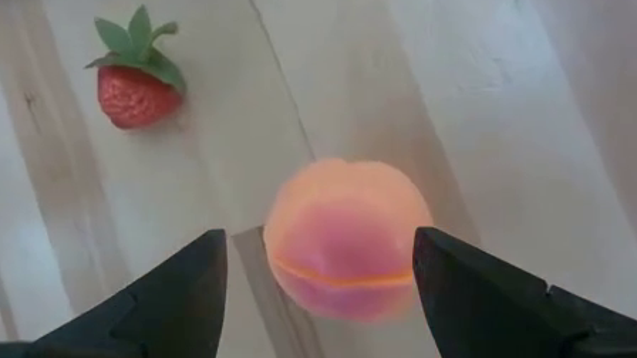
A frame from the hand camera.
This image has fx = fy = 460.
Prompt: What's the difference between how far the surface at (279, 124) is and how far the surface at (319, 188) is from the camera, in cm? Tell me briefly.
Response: The surface at (279, 124) sits 3.7 cm further back.

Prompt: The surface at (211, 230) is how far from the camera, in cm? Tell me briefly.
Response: Its depth is about 10.4 cm.

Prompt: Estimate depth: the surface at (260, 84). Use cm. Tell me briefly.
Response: 17.9 cm, roughly.

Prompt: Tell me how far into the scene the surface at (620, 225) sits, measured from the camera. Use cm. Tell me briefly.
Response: 15.4 cm from the camera.

